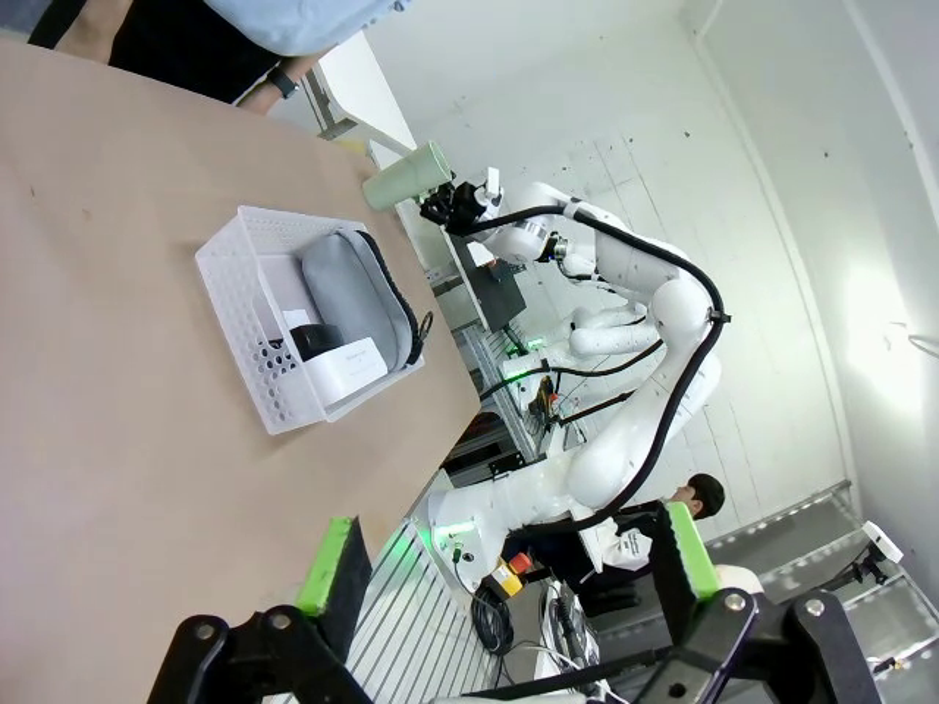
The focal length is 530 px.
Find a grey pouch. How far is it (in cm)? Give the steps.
Position in the image: (357, 297)
Edge pixels: (317, 240), (411, 363)
Size in pixels = sqrt((411 - 317)**2 + (363 - 240)**2) = 155 px
Real size ~ 19.5 cm
Depth = focal length * real size / size in pixels = 530 * 19.5 / 155 = 66.7 cm
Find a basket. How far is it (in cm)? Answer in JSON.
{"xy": [250, 264], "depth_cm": 44.0}
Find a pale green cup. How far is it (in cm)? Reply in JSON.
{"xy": [421, 169], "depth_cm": 95.4}
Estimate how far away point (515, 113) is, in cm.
325.5
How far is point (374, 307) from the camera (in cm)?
64.2
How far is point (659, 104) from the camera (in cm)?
304.3
